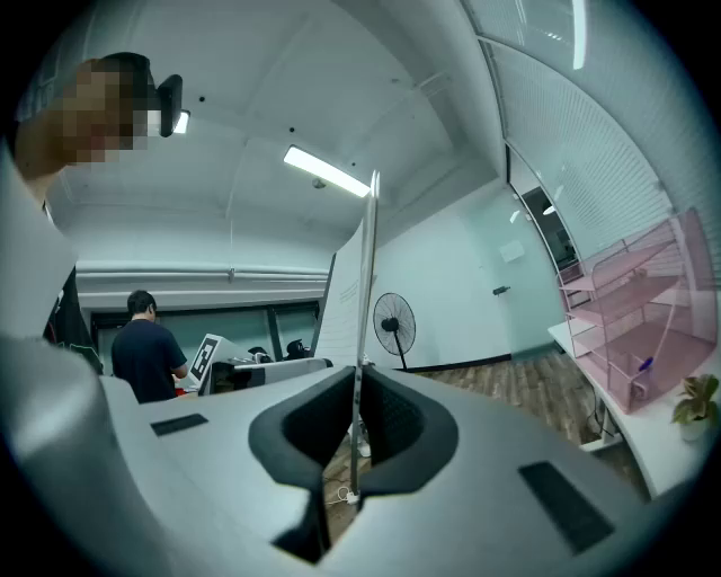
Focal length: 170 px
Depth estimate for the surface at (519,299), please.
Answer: 1.63 metres.
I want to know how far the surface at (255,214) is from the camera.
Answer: 2.32 metres.
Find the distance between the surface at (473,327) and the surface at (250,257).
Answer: 3.25 metres.
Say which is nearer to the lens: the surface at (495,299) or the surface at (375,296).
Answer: The surface at (495,299).
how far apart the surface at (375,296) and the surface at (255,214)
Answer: 2.55 metres.
